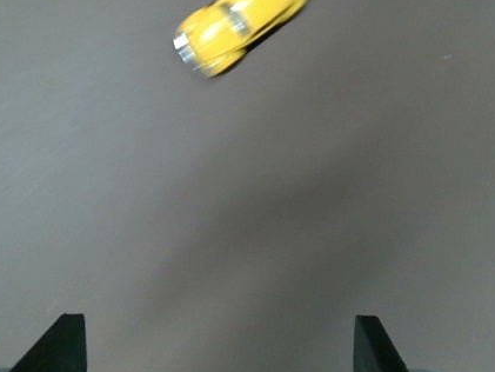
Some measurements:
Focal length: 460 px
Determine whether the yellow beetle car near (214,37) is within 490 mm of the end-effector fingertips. yes
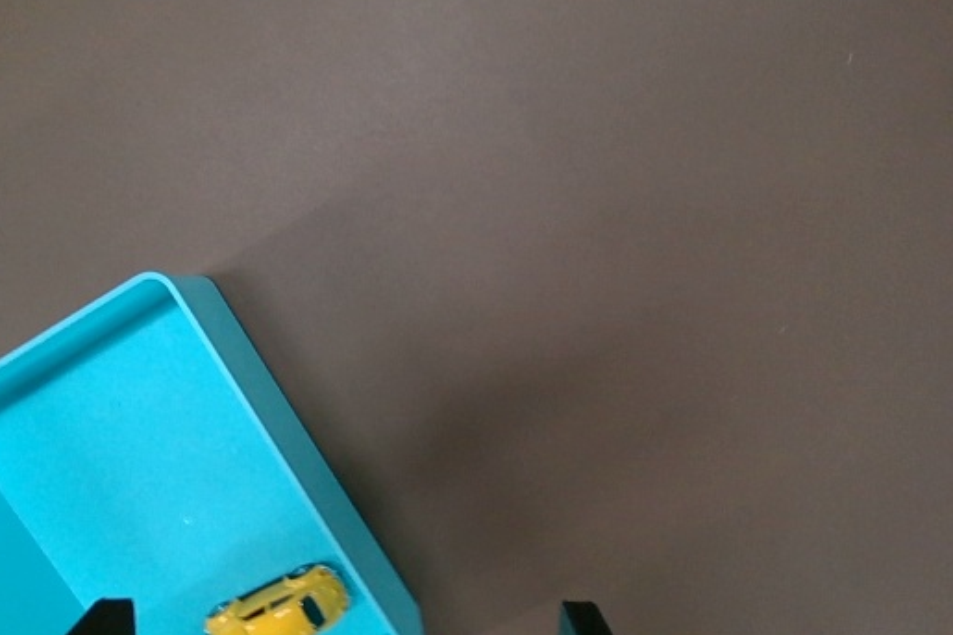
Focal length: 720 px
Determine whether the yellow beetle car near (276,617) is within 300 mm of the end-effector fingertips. no
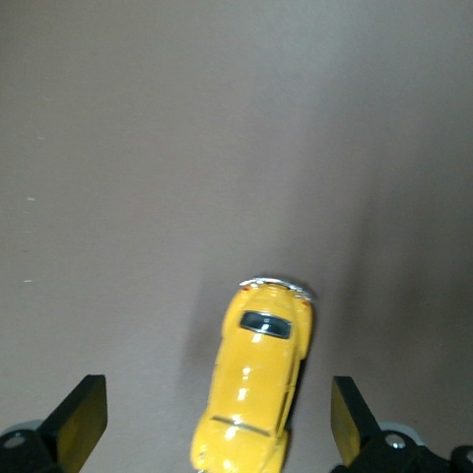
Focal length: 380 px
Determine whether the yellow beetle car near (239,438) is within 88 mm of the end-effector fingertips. yes
